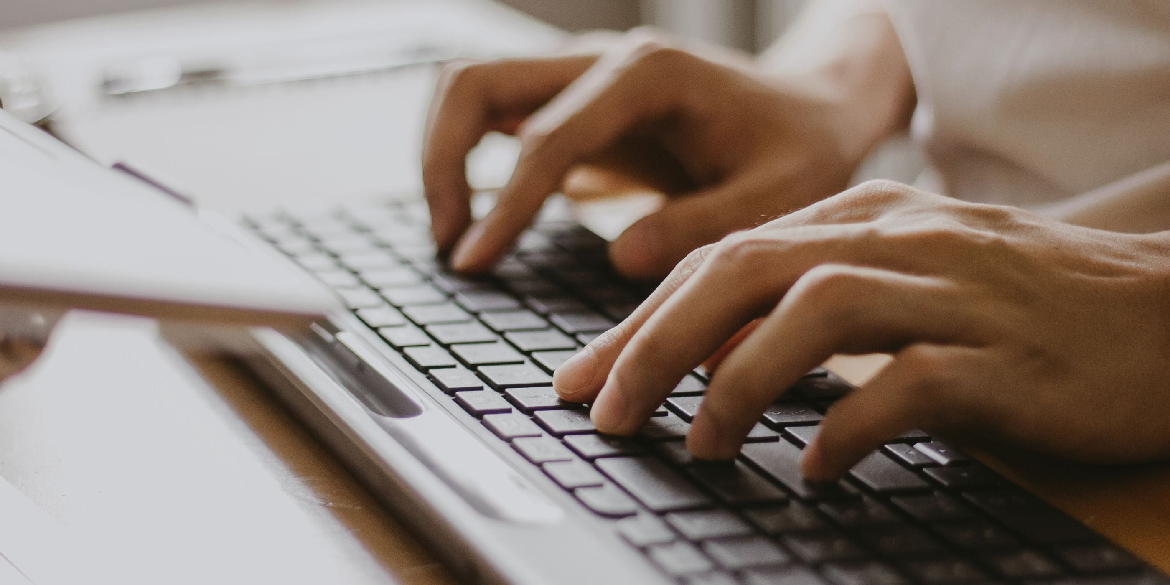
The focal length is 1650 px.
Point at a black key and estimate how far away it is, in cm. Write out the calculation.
Position in the image: (1030, 516)
Opposite edges: (964, 494), (1094, 538)
Span in the image = sqrt((1094 - 964)^2 + (538 - 494)^2) = 137 px
True span ≈ 3.2 cm
Depth = focal length * true span / span in the image = 1650 * 3.2 / 137 = 38.5 cm
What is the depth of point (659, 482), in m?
0.39
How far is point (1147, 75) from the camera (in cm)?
55.4
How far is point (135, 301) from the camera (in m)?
0.36
